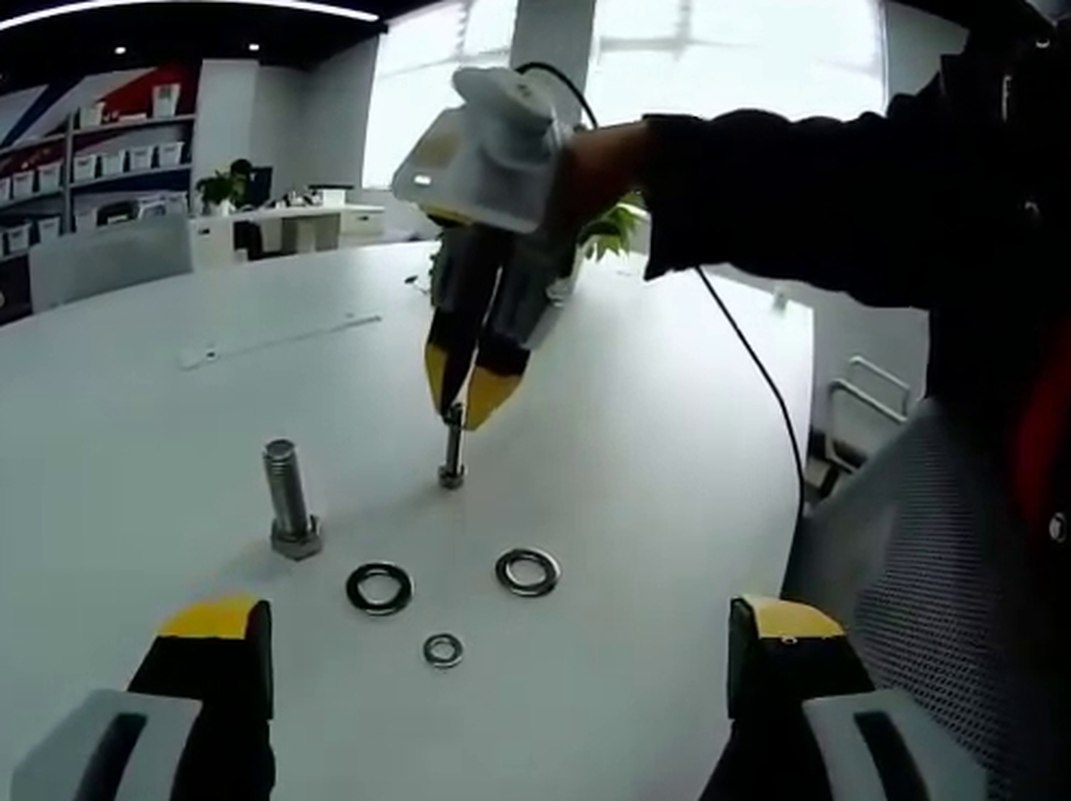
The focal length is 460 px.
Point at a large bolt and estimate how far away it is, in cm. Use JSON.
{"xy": [296, 537], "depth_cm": 23.3}
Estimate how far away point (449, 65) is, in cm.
283.3
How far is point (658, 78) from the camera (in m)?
1.955
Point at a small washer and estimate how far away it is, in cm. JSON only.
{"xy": [511, 558], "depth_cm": 25.6}
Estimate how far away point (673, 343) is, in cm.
71.0
